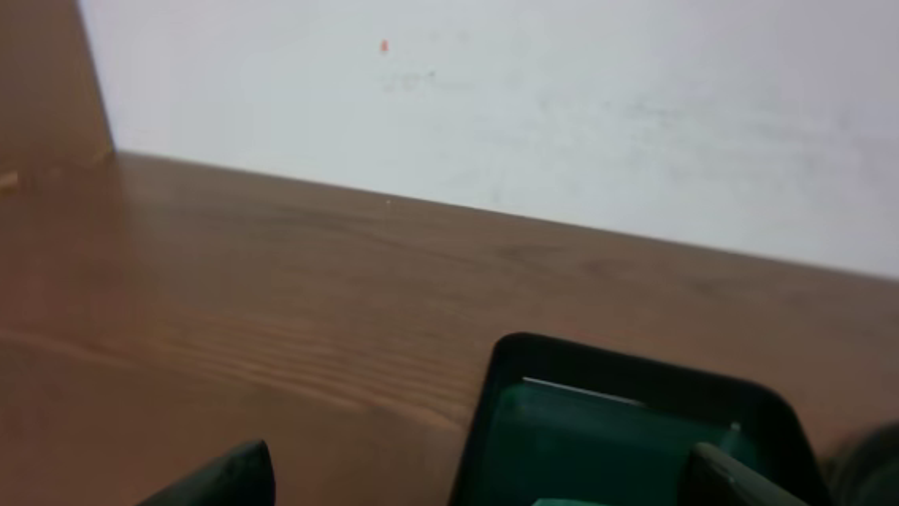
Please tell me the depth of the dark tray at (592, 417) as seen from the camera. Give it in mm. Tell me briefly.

About 335 millimetres.

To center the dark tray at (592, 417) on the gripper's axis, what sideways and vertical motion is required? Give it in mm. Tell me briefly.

Go 75 millimetres to the right and 152 millimetres down.

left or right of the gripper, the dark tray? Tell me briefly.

The dark tray? right.

